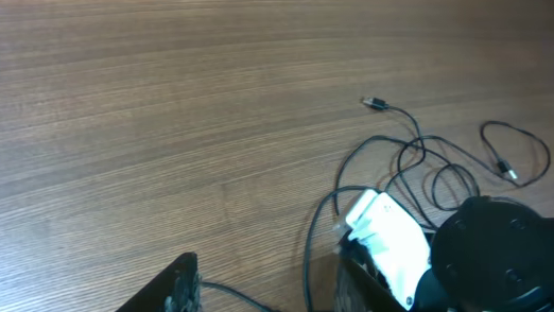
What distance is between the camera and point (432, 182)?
452mm

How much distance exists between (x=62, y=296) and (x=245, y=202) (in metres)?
0.184

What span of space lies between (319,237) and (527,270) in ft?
0.773

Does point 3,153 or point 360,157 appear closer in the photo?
point 3,153

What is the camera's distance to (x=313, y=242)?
0.374 metres

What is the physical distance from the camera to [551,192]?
505 mm

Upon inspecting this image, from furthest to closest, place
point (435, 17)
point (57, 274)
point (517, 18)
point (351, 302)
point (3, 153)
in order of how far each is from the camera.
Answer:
point (517, 18)
point (435, 17)
point (3, 153)
point (57, 274)
point (351, 302)

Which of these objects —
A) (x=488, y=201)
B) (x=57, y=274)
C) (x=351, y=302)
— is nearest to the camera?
(x=351, y=302)

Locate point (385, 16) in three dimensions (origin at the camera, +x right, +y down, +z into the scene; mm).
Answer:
(180, -231, 565)

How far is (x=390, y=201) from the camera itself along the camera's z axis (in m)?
0.268

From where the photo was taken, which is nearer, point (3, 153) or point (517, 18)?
point (3, 153)

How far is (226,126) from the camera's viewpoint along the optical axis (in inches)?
15.79

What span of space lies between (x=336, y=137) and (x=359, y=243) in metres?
0.206

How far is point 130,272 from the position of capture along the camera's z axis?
12.32 inches

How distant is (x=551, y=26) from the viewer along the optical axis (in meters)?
0.702

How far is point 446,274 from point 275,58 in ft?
1.165

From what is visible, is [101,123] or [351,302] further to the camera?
[101,123]

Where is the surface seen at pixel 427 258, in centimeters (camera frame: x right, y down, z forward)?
(11.5, 7.9, 26.7)

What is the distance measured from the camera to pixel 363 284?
75 mm

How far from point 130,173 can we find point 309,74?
0.859ft

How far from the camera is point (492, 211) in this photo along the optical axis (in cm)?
18.3

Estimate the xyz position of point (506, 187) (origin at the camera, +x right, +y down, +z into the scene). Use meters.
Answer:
(0.322, 0.044, 0.485)

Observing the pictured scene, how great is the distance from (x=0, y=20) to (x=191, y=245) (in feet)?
1.095
